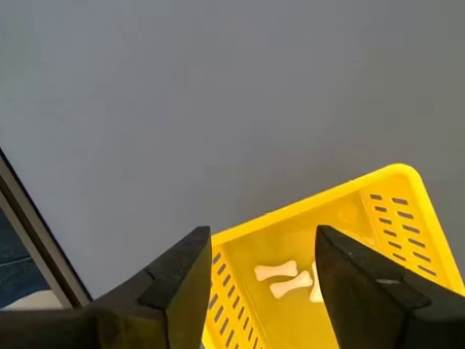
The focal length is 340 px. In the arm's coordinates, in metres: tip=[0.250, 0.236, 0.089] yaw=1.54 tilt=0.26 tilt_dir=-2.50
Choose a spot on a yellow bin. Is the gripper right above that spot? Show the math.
Yellow bin: at (302, 327)
Spot straight below the gripper: (274, 217)
Error right in the image ≈ 0.016 m
Error up in the image ≈ -0.085 m
Image right, in the arm's axes = (cos(yaw), sin(yaw)) = (cos(1.54), sin(1.54)) = (0.031, 1.000)
Image up, in the arm's axes = (-sin(yaw), cos(yaw)) = (-1.000, 0.031)
Move = error right * image right + error up * image up = 0.016 * (0.031, 1.000) + (-0.085) * (-1.000, 0.031) = (0.085, 0.013) m
Goal = tip + move = (0.250, 0.236) + (0.085, 0.013) = (0.335, 0.249) m
Distance to move = sqrt(0.085^2 + 0.013^2) = 0.086 m
Lined up (within 0.02 m)? 0.086 >= 0.02, so no
